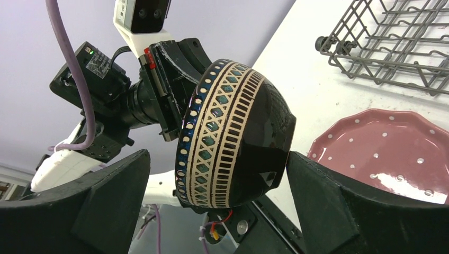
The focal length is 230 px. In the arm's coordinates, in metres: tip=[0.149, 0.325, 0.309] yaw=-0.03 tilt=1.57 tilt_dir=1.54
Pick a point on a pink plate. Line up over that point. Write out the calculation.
Pink plate: at (382, 146)
Going straight down, the gripper lands at: (218, 154)
Gap right in the picture ≈ 0.055 m
Gap up in the picture ≈ 0.102 m
Picture right, in the arm's axes = (cos(yaw), sin(yaw)) = (cos(-0.03), sin(-0.03)) = (1.000, -0.030)
Picture up, in the arm's axes = (-sin(yaw), cos(yaw)) = (0.030, 1.000)
Move = gap right × picture right + gap up × picture up = 0.055 × (1.000, -0.030) + 0.102 × (0.030, 1.000) = (0.058, 0.100) m
Target = tip + move = (0.149, 0.325) + (0.058, 0.100) = (0.207, 0.425) m
Distance to move = √(0.058² + 0.100²) = 0.116 m
Lined up to begin with (within 0.02 m)? 0.116 ≥ 0.02, so no
